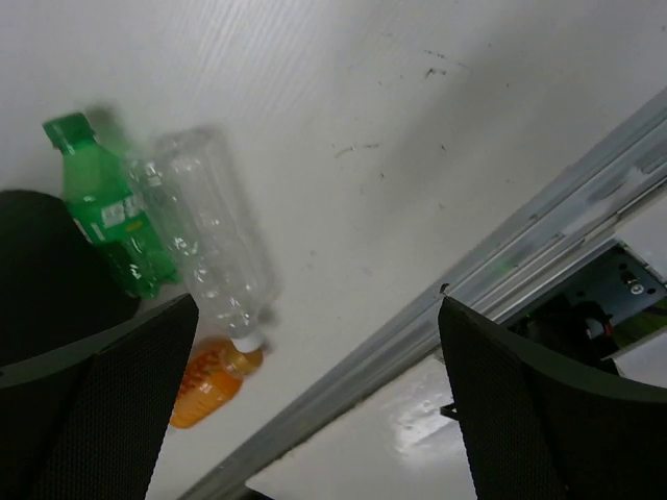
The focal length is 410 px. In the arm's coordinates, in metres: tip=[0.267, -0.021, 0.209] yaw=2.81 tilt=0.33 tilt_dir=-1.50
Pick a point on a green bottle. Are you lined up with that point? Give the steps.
Green bottle: at (100, 202)
Spot straight below the gripper: (361, 136)
Error right in the image ~ -0.193 m
Error up in the image ~ -0.042 m
Image right, in the arm's axes = (cos(yaw), sin(yaw)) = (cos(2.81), sin(2.81)) = (-0.946, 0.326)
Image up, in the arm's axes = (-sin(yaw), cos(yaw)) = (-0.326, -0.946)
Move = error right * image right + error up * image up = -0.193 * (-0.946, 0.326) + (-0.042) * (-0.326, -0.946) = (0.196, -0.023) m
New position = tip + move = (0.267, -0.021) + (0.196, -0.023) = (0.463, -0.044) m
Distance to move = sqrt(0.196**2 + (-0.023)**2) = 0.197 m
Lined up (within 0.02 m)? 0.197 >= 0.02, so no
